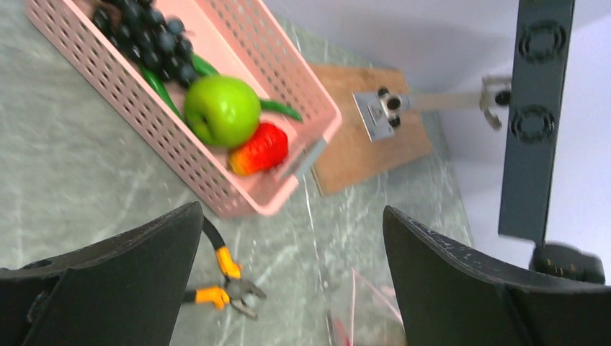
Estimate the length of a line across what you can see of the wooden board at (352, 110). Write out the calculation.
True size ≈ 22.0 cm
Edge pixels: (335, 65), (377, 173)
Apparent size = √((377 − 335)² + (173 − 65)²) = 116 px
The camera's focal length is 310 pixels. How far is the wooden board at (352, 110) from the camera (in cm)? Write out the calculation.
Distance = focal length × true size ÷ apparent size = 310 × 22.0 ÷ 116 = 58.8 cm
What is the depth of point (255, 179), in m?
0.390
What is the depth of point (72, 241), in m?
0.258
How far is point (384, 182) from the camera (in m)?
0.613
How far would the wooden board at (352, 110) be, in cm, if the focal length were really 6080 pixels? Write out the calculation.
Distance = focal length × true size ÷ apparent size = 6080 × 22.0 ÷ 116 = 1153.1 cm
